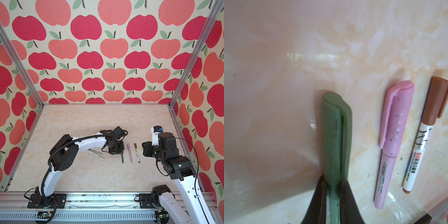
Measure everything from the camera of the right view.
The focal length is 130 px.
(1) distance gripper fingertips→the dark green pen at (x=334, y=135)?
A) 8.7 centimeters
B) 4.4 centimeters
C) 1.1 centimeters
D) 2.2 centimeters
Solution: B
